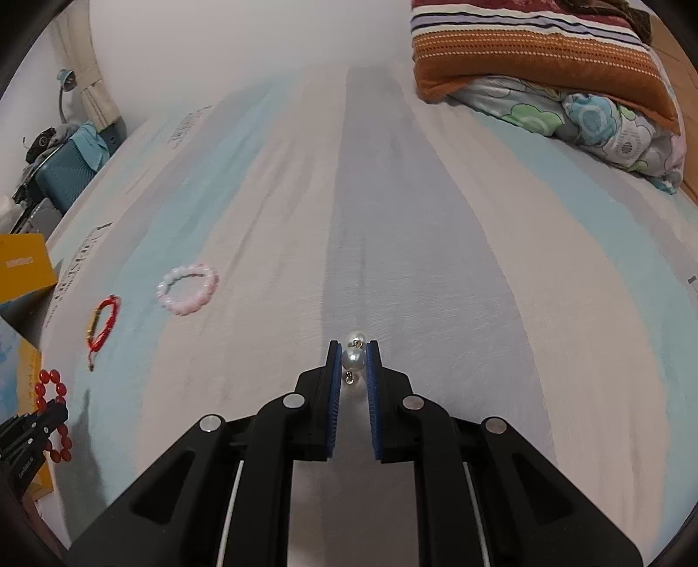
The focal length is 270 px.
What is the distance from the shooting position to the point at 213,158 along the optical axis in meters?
0.436

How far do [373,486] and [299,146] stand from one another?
1.513ft

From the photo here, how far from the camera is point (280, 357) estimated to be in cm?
17.7

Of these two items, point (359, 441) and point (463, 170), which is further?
point (463, 170)

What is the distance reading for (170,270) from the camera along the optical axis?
9.82 inches

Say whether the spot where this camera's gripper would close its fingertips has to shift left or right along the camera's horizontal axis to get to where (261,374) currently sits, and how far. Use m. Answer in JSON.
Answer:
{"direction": "left", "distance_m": 0.067}

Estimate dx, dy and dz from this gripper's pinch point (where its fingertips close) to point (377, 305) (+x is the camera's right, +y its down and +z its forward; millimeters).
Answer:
(14, -21, 68)

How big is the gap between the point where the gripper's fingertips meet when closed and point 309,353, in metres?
0.060

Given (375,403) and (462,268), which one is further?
(462,268)

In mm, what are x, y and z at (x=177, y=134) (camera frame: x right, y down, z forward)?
(-565, -474, 610)

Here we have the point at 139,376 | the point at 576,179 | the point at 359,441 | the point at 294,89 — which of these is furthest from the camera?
the point at 294,89

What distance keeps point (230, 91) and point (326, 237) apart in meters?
0.959

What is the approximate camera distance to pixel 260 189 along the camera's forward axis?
33.0 centimetres

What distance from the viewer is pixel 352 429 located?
0.144 metres

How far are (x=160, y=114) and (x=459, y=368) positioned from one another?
1.320 meters

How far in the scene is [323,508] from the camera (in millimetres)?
115

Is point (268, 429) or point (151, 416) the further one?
point (151, 416)

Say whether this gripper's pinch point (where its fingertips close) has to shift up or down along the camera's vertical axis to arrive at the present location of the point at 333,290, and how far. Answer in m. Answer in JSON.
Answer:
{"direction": "up", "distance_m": 0.032}

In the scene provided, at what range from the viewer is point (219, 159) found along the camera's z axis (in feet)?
1.394

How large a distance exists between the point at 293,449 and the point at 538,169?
456 millimetres

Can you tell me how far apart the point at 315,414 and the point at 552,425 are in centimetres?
16.2

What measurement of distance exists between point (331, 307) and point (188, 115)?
968mm

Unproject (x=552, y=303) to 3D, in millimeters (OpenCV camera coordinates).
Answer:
(162, 16, 180)

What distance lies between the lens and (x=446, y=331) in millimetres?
178

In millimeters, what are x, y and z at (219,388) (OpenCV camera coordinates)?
(-98, 75, 164)

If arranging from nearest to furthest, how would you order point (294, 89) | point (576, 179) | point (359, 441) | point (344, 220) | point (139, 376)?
point (359, 441)
point (139, 376)
point (344, 220)
point (576, 179)
point (294, 89)

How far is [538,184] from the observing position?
0.293 meters
